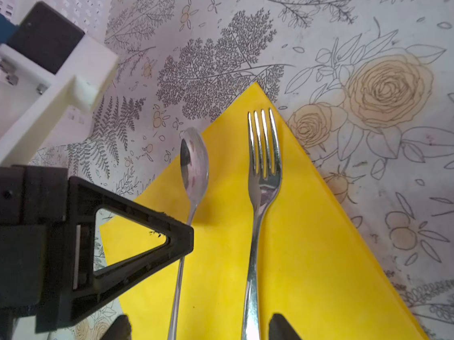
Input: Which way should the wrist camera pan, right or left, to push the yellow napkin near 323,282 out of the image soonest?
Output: left
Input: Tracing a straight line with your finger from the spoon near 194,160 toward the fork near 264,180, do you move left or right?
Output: right
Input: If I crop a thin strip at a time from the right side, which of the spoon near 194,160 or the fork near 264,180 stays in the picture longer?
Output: the spoon
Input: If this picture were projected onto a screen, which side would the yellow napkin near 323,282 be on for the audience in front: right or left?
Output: right
